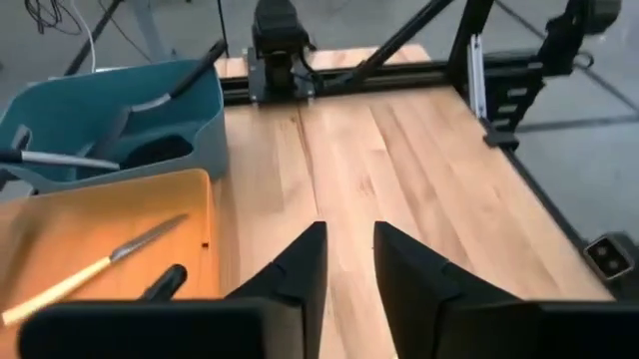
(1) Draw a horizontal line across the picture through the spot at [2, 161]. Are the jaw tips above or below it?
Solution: Below.
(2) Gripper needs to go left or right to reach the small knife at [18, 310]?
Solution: Left.
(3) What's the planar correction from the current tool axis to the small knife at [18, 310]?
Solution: Left by 349 millimeters, then down by 201 millimeters.
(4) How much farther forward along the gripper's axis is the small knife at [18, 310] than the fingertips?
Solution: 189 millimeters.
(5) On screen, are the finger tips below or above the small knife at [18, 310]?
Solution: Above.
